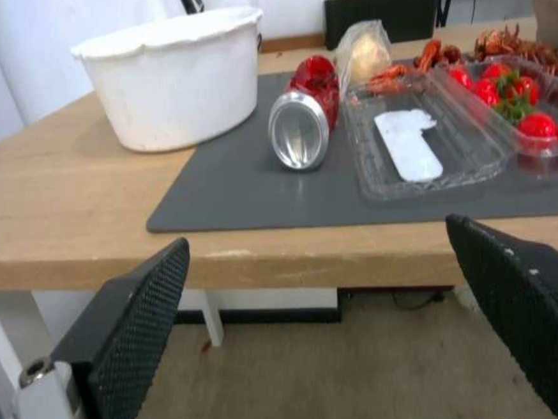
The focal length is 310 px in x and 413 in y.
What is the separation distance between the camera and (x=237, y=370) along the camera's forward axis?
1040 millimetres

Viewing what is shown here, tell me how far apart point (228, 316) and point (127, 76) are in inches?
37.47

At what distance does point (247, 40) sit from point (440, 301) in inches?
42.74

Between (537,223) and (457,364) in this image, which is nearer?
(537,223)

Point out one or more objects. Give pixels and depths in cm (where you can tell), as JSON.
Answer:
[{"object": "red soda can", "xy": [302, 121], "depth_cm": 27.3}, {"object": "dark grey mat", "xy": [239, 193], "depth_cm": 28.2}, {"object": "clear tray", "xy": [424, 146]}, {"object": "table", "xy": [59, 187], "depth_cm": 34.9}, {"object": "large white bowl", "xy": [175, 78], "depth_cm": 33.1}]

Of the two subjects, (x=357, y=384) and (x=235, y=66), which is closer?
(x=235, y=66)

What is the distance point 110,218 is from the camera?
28.5 cm

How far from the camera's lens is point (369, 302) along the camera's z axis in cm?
118.4

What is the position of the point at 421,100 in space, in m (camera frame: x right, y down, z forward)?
(0.166, -0.095, 0.358)

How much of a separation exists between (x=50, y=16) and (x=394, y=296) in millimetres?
1294

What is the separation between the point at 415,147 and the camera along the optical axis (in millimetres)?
288

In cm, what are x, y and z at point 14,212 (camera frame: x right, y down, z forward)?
(-26.6, 0.2, 32.2)

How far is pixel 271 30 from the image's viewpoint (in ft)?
2.532

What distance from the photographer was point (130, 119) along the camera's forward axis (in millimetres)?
359

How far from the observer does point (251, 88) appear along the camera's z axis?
16.09 inches

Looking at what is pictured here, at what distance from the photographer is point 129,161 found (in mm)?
378

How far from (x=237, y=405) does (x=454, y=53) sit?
88.7cm

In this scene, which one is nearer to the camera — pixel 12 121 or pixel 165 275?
pixel 165 275
